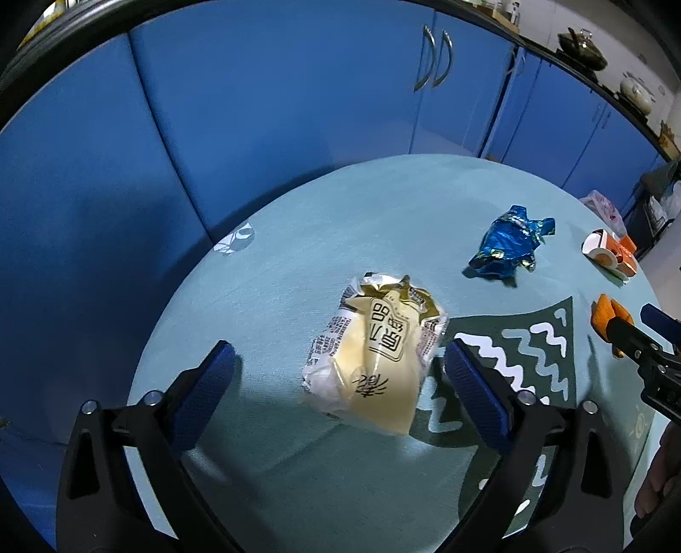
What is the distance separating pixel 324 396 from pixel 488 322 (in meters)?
0.103

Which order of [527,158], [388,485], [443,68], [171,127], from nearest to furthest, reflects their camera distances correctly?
[388,485], [171,127], [443,68], [527,158]

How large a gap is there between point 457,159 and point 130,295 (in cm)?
33.3

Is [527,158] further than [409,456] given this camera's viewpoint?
Yes

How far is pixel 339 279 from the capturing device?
0.496 feet

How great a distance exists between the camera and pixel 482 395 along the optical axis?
0.073 meters

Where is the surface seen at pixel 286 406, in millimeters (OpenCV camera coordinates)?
(-25, 64, 112)

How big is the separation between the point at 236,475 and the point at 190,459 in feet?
0.088

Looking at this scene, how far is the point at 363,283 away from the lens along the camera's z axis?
12.6 cm

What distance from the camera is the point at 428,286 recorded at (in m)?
0.148

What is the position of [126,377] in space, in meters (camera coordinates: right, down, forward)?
(-0.240, 0.117, 0.205)

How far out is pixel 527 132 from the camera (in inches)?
37.37

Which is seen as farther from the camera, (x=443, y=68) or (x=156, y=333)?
(x=443, y=68)

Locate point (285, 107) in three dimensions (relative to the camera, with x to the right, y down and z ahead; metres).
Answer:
(-0.046, -0.143, 0.190)

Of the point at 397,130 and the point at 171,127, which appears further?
the point at 397,130

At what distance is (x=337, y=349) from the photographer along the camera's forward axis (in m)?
0.108

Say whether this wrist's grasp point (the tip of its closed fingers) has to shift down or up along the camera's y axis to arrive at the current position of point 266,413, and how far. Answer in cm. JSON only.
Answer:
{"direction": "down", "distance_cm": 3.2}

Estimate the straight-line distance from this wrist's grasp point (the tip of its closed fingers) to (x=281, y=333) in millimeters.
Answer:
30

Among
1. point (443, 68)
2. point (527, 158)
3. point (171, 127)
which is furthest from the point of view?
point (527, 158)

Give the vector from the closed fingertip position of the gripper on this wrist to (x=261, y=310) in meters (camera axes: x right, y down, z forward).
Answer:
(-0.043, -0.015, 0.010)

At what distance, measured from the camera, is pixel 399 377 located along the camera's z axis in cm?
9.4

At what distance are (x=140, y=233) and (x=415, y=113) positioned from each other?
41.0 centimetres

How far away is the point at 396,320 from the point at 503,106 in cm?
112.0

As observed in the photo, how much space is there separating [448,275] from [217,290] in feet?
0.463

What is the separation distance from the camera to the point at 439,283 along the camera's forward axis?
149 millimetres

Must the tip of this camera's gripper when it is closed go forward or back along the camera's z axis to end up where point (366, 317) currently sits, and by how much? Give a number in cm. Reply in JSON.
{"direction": "back", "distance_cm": 2.2}

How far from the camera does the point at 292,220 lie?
0.580ft
